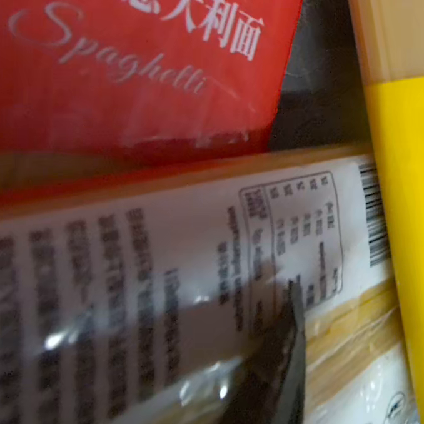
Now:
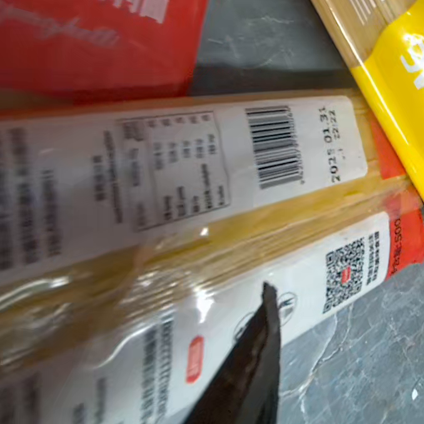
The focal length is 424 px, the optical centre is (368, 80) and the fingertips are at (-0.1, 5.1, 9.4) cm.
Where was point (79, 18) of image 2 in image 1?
[163, 55]
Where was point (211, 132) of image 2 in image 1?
[329, 199]
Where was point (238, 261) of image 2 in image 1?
[351, 359]
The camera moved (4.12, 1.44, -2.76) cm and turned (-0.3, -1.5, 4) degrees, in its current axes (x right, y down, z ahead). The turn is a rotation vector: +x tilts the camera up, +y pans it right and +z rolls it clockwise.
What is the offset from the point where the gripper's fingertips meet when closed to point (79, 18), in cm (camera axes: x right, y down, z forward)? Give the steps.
Match in image 1: (163, 55)
Lens distortion: small
Without the rotation = (163, 55) rotated by (0.3, 1.5, -4) degrees = (175, 67)
Parallax in x = 175 − 79 = 96 px
Pixels from centre = 175 − 368 = -193 px
Depth = (focal length × move right − pixels from centre × move ahead) ÷ parallax = (424 × 4.12 − (-193) × (-2.76)) ÷ 96 = (1746.88 − 532.68) ÷ 96 = 1214.2 ÷ 96 = 12.6 cm
Right of the camera ≈ -8.6 cm
Down from the camera ≈ -1.7 cm
From the fingertips = (right, down, depth) − fingertips = (-8.6, -1.7, 12.6) − (-0.1, 5.1, 9.4) = (-8.5, -6.8, 3.2) cm
Between the fingers? no
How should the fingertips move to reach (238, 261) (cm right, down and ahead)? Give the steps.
Match in image 1: (351, 359)
Lens distortion: small
Without the rotation = (351, 359) rotated by (0.3, 1.5, -4) degrees = (381, 356)
Parallax in x = 381 − 238 = 143 px
Pixels from centre = 381 − 368 = 13 px
Depth = (focal length × move right − pixels from centre × move ahead) ÷ parallax = (424 × 4.12 − 13 × (-2.76)) ÷ 143 = (1746.88 − (-35.88)) ÷ 143 = 1782.76 ÷ 143 = 12.5 cm
Right of the camera ≈ -3.8 cm
Down from the camera ≈ 5.0 cm
From the fingertips = (right, down, depth) − fingertips = (-3.8, 5.0, 12.5) − (-0.1, 5.1, 9.4) = (-3.7, -0.1, 3.1) cm
Between the fingers? no
